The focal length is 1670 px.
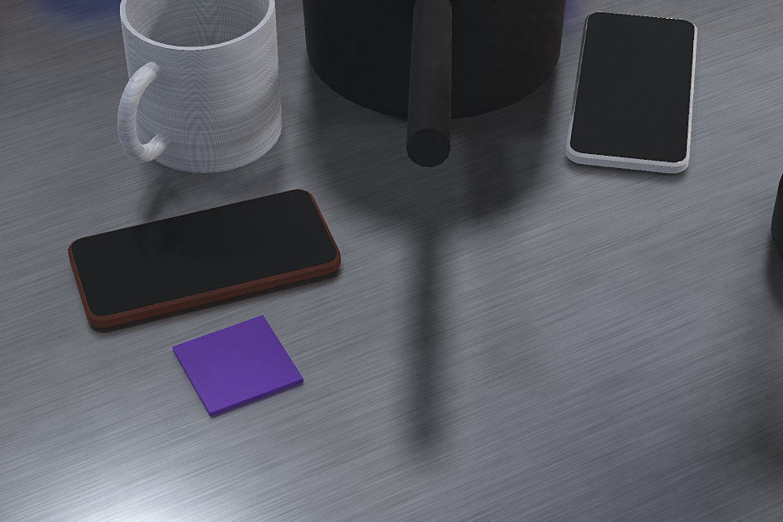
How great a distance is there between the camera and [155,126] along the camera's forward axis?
0.972m

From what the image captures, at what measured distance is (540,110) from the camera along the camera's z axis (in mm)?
1026

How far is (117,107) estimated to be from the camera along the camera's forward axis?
103.1 centimetres

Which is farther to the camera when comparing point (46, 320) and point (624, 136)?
point (624, 136)

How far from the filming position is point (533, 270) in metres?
0.922

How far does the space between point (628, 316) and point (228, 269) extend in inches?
8.60

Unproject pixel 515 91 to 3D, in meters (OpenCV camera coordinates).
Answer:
(0.076, -0.104, 1.025)

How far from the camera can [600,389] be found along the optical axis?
0.857 metres

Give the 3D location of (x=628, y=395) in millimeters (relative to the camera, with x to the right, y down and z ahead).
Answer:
(121, 69, 854)

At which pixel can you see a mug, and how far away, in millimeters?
(200, 85), 941 millimeters

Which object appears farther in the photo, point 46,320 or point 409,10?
point 409,10

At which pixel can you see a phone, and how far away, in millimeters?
(201, 257), 919 millimeters

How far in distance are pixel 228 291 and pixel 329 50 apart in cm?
19.5

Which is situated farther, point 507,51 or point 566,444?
point 507,51

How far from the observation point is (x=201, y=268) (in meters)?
0.913

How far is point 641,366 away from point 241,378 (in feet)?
0.683

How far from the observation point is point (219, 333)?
88.3 centimetres

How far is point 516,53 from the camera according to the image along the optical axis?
100.4 cm
